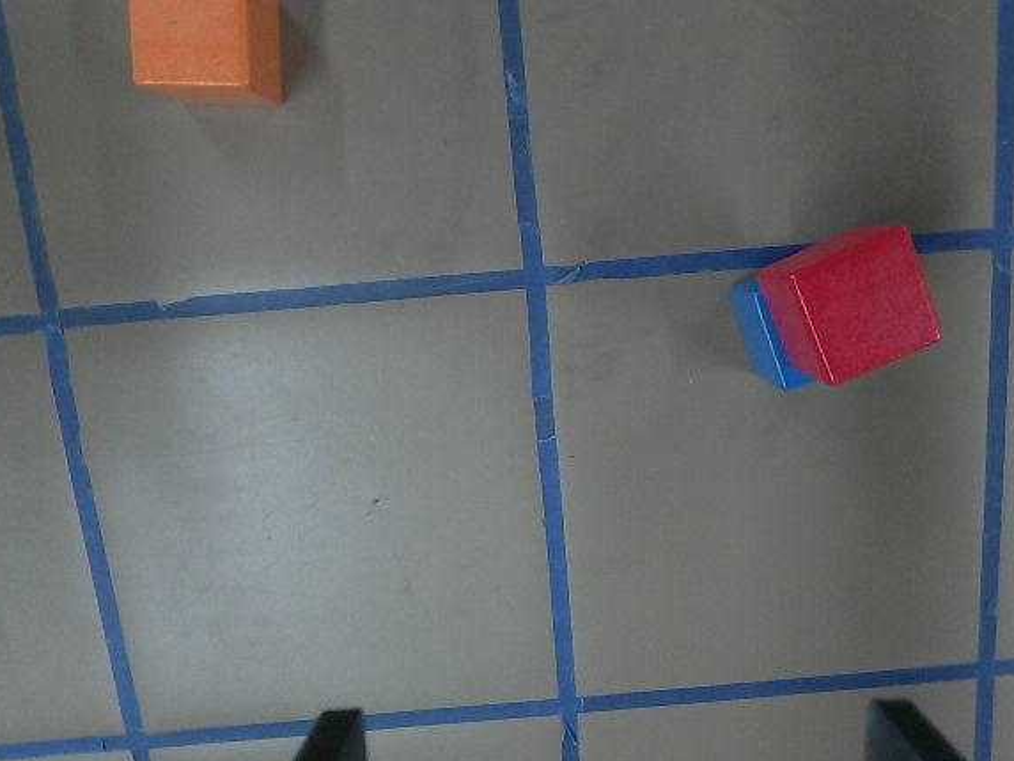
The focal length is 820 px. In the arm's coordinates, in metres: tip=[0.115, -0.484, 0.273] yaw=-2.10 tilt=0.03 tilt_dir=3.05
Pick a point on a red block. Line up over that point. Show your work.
Red block: at (851, 302)
Spot straight below the gripper: (565, 461)
Error right in the picture: about 0.113 m
Error up in the picture: about 0.079 m
Picture right, in the arm's axes = (cos(yaw), sin(yaw)) = (cos(-2.10), sin(-2.10)) = (-0.505, -0.863)
Picture up, in the arm's axes = (-sin(yaw), cos(yaw)) = (0.863, -0.505)
Move = error right * picture right + error up * picture up = 0.113 * (-0.505, -0.863) + 0.079 * (0.863, -0.505) = (0.011, -0.137) m
Target = tip + move = (0.115, -0.484) + (0.011, -0.137) = (0.126, -0.621) m
Distance to move = sqrt(0.011^2 + (-0.137)^2) = 0.137 m
Already lined up (within 0.02 m)? 0.137 >= 0.02, so no
